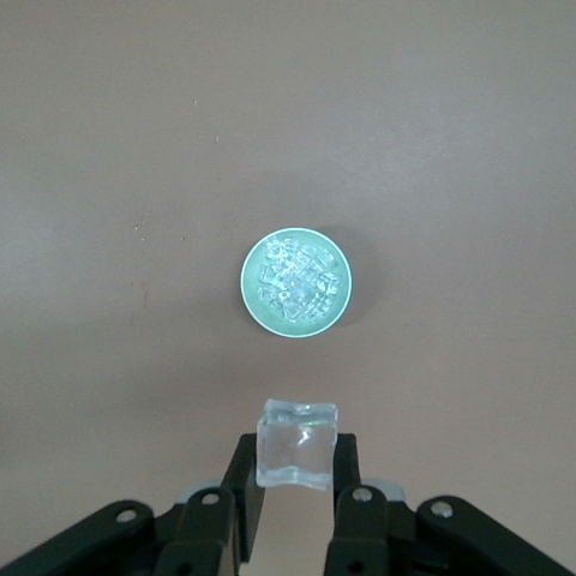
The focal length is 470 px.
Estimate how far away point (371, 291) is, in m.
0.62
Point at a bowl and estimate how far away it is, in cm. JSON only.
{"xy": [297, 283], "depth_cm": 59.4}
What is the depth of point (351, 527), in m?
0.10
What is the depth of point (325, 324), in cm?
58.3
